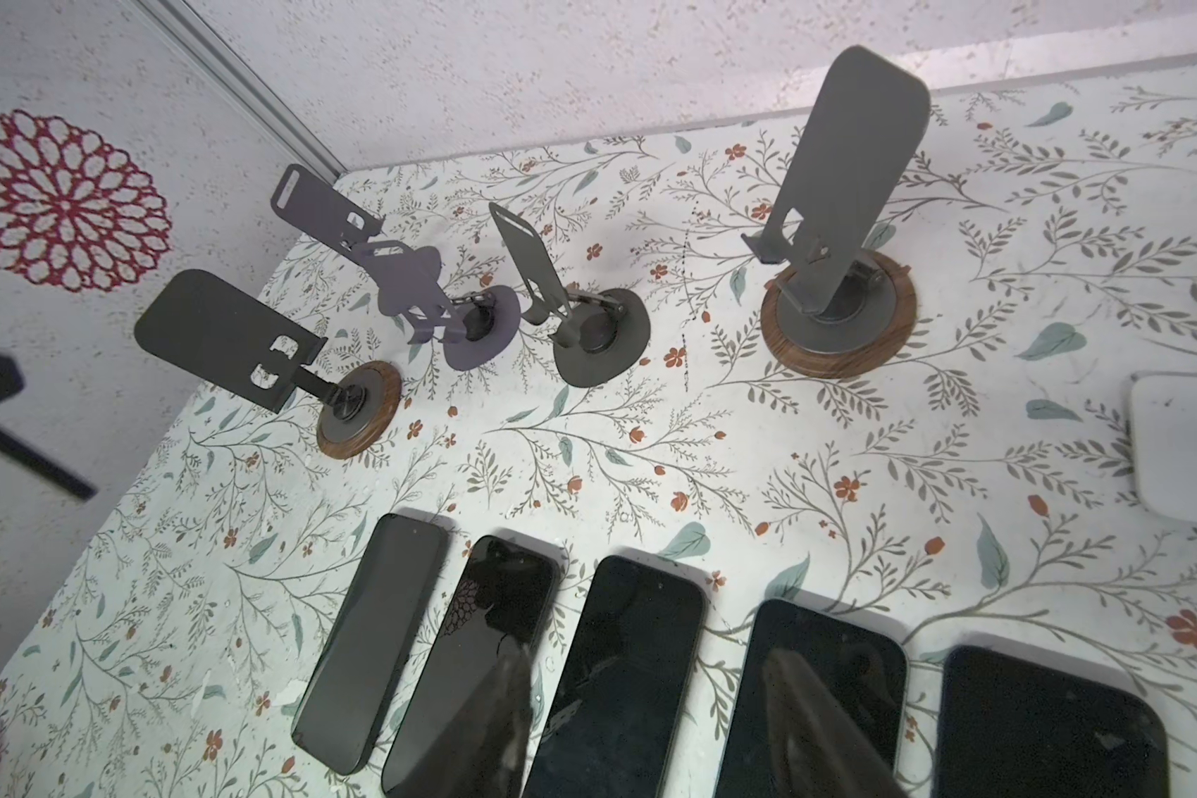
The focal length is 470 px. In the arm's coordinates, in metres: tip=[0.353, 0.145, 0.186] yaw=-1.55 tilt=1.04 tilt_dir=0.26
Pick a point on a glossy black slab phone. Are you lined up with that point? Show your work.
Glossy black slab phone: pixel (1050, 746)
Going straight down, the gripper lands at: (772, 694)
Gap right in the picture ≈ 0.107 m
Gap up in the picture ≈ -0.018 m
Picture right, in the arm's axes = (cos(yaw), sin(yaw)) = (cos(-1.55), sin(-1.55)) = (0.021, -1.000)
Picture up, in the arm's axes = (-sin(yaw), cos(yaw)) = (1.000, 0.021)
Move = gap right · picture right + gap up · picture up = 0.107 · (0.021, -1.000) + (-0.018) · (1.000, 0.021) = (-0.016, -0.107) m
Goal = tip + move = (0.353, 0.145) + (-0.016, -0.107) = (0.337, 0.038) m
Distance to move = √((-0.016)² + (-0.107)²) = 0.108 m
Lined up (within 0.02 m)? 0.108 ≥ 0.02, so no
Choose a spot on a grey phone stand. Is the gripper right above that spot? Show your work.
Grey phone stand: pixel (599, 339)
Going straight down, the gripper lands at: (772, 694)
Gap right in the picture ≈ -0.099 m
Gap up in the picture ≈ 0.225 m
Picture right, in the arm's axes = (cos(yaw), sin(yaw)) = (cos(-1.55), sin(-1.55)) = (0.021, -1.000)
Picture up, in the arm's axes = (-sin(yaw), cos(yaw)) = (1.000, 0.021)
Move = gap right · picture right + gap up · picture up = -0.099 · (0.021, -1.000) + 0.225 · (1.000, 0.021) = (0.223, 0.104) m
Goal = tip + move = (0.353, 0.145) + (0.223, 0.104) = (0.576, 0.249) m
Distance to move = √(0.223² + 0.104²) = 0.246 m
Lined up (within 0.02 m)? 0.246 ≥ 0.02, so no
